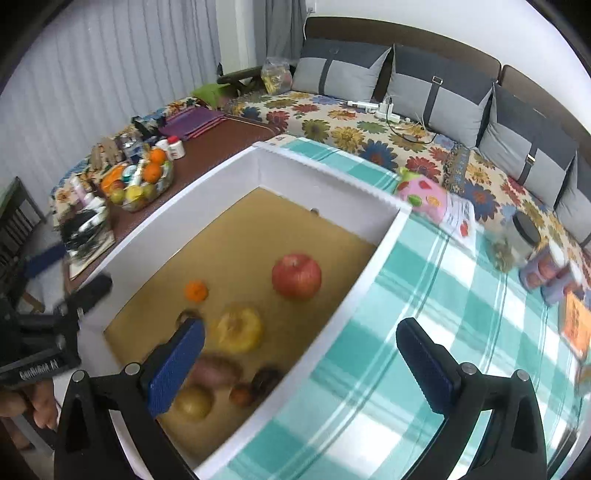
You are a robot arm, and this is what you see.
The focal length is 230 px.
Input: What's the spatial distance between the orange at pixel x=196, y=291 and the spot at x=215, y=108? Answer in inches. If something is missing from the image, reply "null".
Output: 53.1 inches
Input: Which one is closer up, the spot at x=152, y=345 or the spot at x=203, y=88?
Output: the spot at x=152, y=345
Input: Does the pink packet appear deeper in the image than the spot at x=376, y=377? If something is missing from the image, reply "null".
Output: yes
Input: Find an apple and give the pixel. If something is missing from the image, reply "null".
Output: x=296, y=275
